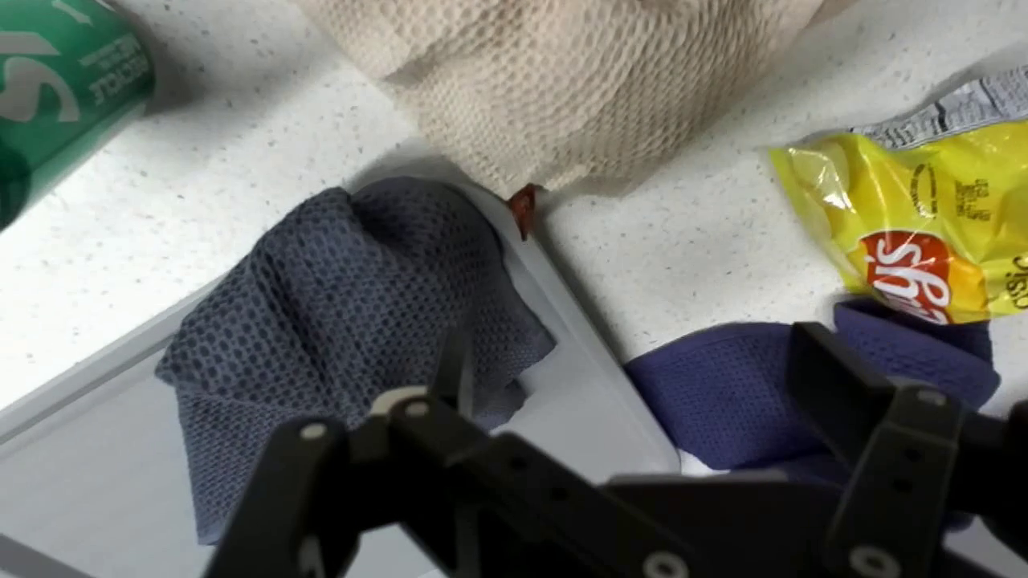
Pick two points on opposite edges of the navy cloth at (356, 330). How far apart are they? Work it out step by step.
Actual size ≈ 19.0 cm
Edges: (178, 404), (504, 269)
Apparent size = √((504 - 178)² + (404 - 269)²) = 353 px
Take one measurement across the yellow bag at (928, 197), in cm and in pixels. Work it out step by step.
Actual size ≈ 9.3 cm
Edges: (901, 118), (971, 321)
Apparent size = √((971 - 901)² + (321 - 118)²) = 215 px
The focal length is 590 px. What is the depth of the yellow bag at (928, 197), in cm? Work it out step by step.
Depth = focal length · actual size / apparent size = 590 · 9.3 / 215 = 25.5 cm
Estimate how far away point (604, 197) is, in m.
0.286
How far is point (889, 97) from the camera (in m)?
0.272
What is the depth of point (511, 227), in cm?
27.3
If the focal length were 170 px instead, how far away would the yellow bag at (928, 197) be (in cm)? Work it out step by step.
Depth = focal length · actual size / apparent size = 170 · 9.3 / 215 = 7.4 cm
